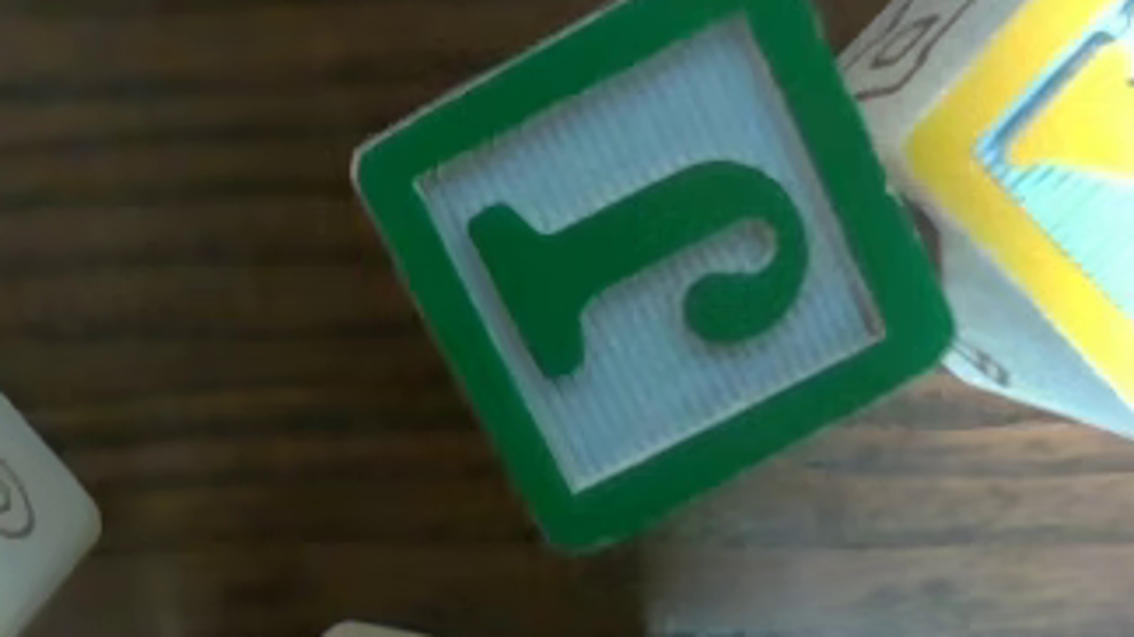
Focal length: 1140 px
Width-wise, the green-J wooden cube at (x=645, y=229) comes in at 2.9 cm.
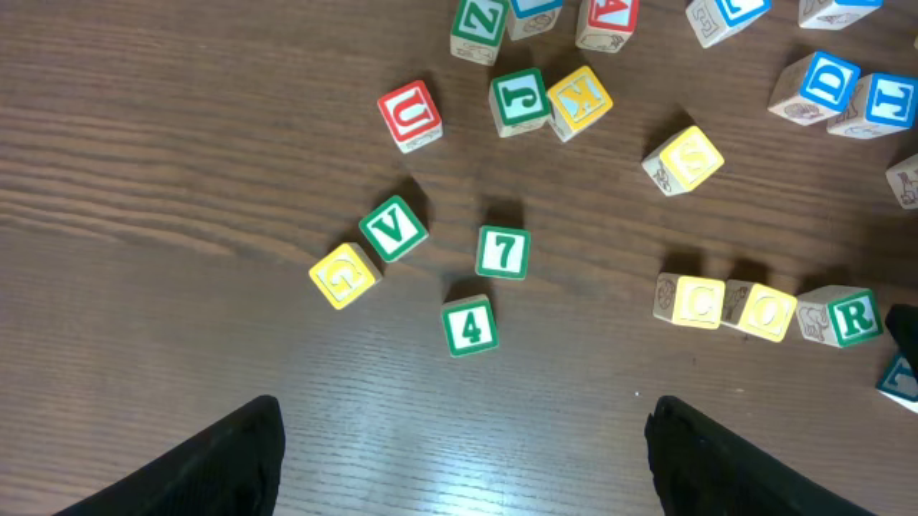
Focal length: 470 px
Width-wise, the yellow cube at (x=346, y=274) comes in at 3.4 cm.
